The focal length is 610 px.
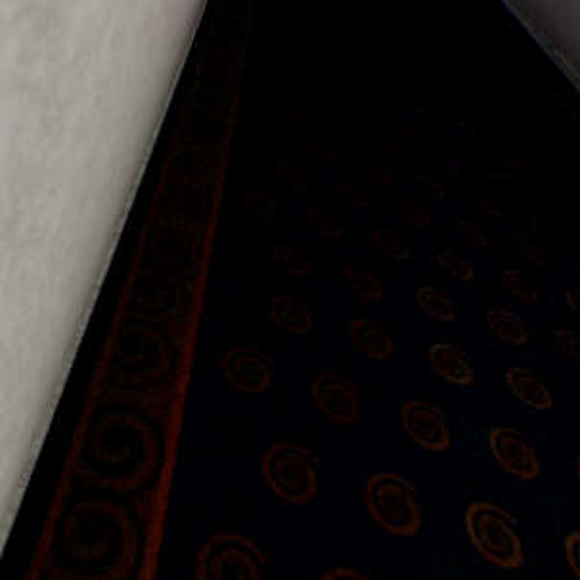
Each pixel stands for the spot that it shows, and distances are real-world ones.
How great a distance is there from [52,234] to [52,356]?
426 millimetres

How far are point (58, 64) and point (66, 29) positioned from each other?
0.02 m

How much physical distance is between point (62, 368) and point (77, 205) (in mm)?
631

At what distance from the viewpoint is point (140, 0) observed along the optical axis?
0.60m

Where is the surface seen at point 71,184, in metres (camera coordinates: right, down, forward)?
(-0.20, -0.10, 0.53)

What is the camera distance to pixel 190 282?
5.16 feet

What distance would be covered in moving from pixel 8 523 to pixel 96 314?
1.71ft

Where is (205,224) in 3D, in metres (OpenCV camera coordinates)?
(-0.25, -0.19, 1.76)

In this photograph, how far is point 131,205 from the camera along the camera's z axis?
164 cm

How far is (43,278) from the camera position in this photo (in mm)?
543

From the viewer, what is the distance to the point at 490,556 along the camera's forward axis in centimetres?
139

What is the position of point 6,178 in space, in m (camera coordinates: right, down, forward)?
(-0.15, -0.06, 0.30)

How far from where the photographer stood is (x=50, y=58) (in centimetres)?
31

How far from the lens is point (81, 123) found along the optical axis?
0.48 metres

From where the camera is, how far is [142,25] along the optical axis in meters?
0.68

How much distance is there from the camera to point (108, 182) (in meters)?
0.88

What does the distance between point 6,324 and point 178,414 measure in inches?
34.9
